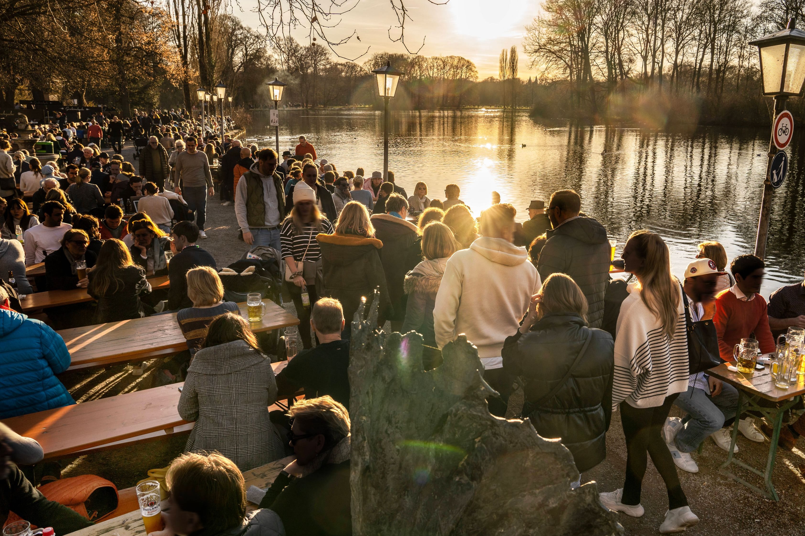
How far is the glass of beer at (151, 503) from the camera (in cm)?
235.0
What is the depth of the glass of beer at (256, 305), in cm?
492.2
